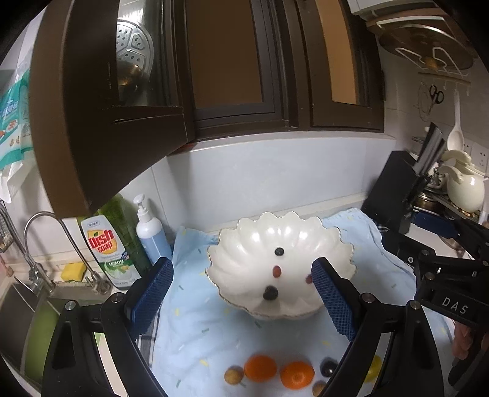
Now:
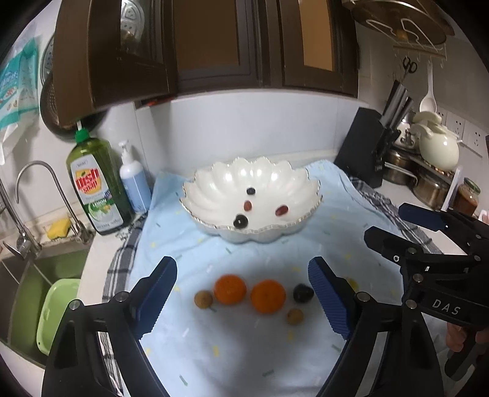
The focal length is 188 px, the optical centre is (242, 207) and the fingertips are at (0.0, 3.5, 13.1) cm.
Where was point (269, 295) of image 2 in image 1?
[299, 374]
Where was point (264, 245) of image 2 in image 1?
[295, 321]
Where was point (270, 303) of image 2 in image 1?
[299, 380]
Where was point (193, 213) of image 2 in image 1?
[220, 285]
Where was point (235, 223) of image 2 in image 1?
[264, 295]
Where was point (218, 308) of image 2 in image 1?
[248, 384]
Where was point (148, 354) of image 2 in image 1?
out of view
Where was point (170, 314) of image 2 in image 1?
[201, 386]
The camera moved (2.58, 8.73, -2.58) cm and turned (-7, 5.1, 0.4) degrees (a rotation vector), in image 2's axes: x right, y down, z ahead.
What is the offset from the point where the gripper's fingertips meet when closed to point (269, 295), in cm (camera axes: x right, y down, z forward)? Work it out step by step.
Match in image 1: (299, 374)
Lens distortion: too large to triangulate
Estimated depth ≈ 21.6 cm
Right of the camera ≈ 3.5 cm
Down from the camera ≈ 11.0 cm
From the fingertips = (right, down, depth) − fingertips = (3.5, 11.0, 21.6) − (0.0, 3.5, 13.1) = (3.5, 7.5, 8.5) cm
Is that point where the fingertips would close? no
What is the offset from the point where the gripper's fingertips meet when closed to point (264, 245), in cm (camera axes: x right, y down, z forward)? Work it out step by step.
Match in image 1: (295, 321)
Lens distortion: too large to triangulate
Estimated depth ≈ 32.7 cm
Right of the camera ≈ 4.0 cm
Down from the camera ≈ 6.8 cm
From the fingertips = (right, down, depth) − fingertips = (4.0, 6.8, 32.7) − (0.0, 3.5, 13.1) = (4.0, 3.3, 19.6) cm
Is that point where the fingertips would close? no
